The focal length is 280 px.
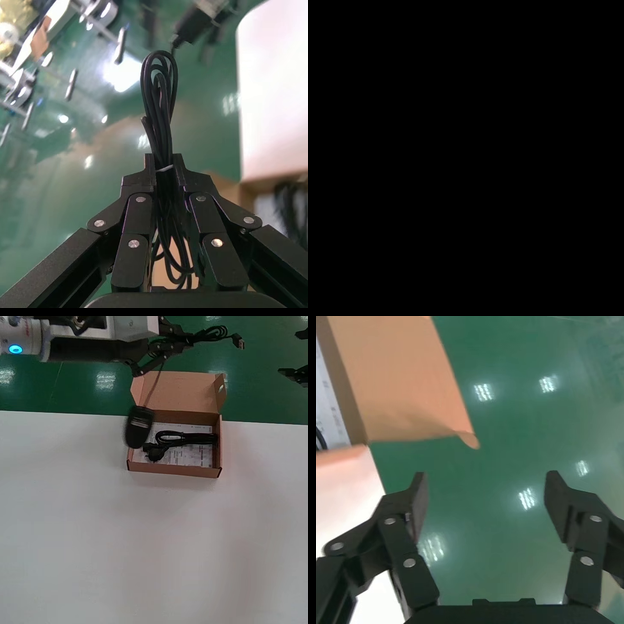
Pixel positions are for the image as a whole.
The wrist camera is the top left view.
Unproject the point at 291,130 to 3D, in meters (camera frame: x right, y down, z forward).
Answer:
(0.235, -0.040, 0.487)

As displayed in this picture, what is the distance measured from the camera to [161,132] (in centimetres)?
15.4

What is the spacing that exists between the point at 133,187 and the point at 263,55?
0.562 metres

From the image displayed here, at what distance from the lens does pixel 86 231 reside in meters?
0.101

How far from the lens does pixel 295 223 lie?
1.348 ft

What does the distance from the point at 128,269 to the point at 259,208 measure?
425 millimetres

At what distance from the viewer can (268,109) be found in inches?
21.00

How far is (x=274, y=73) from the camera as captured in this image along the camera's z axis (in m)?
0.554

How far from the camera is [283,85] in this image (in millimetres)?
530

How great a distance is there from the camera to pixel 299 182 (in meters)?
0.424

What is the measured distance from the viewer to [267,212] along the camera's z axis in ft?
1.486

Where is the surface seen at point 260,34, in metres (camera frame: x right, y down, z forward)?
(0.230, -0.259, 0.614)

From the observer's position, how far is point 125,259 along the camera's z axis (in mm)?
87

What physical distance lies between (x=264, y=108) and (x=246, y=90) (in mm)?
66

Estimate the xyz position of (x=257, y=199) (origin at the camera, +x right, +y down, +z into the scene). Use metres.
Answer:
(0.172, 0.075, 0.468)
